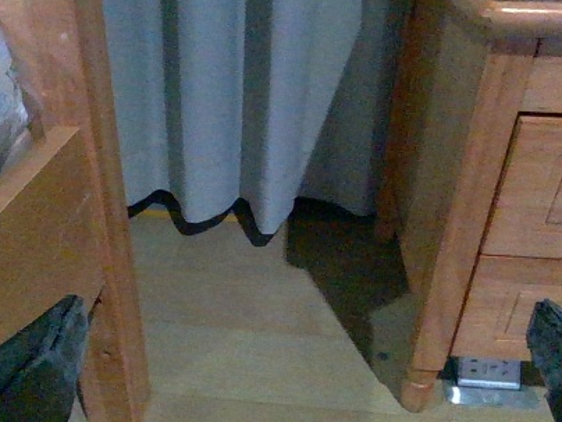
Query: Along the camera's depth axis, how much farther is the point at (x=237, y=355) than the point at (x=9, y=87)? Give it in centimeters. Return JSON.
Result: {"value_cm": 38.3}
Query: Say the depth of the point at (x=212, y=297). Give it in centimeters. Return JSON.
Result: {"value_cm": 84.8}
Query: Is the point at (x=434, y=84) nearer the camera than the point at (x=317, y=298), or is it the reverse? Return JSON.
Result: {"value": "point at (x=434, y=84)"}
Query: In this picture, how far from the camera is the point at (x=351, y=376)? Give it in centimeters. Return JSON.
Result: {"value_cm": 73.4}
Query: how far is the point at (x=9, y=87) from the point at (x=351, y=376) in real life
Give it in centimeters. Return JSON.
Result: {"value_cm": 54.8}
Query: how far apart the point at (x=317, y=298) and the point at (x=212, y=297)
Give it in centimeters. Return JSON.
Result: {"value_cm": 16.1}
